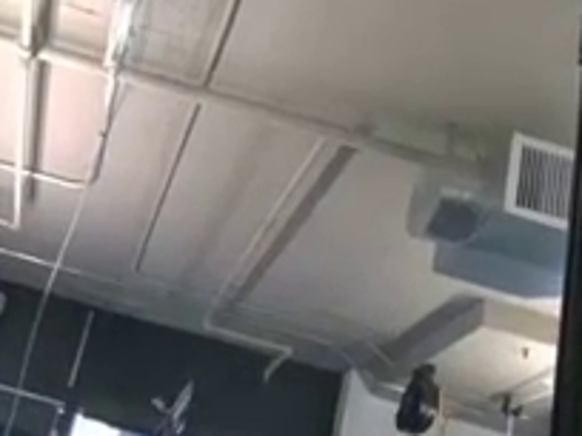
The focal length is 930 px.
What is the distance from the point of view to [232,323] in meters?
3.874

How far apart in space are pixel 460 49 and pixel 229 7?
595mm

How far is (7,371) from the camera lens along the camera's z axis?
368.0 centimetres

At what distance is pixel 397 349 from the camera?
3831 millimetres

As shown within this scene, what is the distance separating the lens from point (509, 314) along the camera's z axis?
135.30 inches

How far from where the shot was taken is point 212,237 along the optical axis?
3384 millimetres

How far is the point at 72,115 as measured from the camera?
2.907 metres

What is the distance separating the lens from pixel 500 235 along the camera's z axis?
9.150ft

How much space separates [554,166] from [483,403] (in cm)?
169.1

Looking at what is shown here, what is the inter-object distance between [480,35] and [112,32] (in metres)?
0.953

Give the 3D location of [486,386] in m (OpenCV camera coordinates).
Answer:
(0.768, 0.691, 3.936)

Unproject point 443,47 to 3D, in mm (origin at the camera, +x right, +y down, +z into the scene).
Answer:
(365, -425, 2533)

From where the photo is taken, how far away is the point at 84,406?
3718mm

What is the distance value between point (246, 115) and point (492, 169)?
2.314ft

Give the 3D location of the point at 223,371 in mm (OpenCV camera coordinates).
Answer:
(-292, 662, 3966)

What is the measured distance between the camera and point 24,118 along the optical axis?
289.4 centimetres

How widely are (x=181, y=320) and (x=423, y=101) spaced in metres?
1.630

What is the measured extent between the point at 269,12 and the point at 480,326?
149.5cm
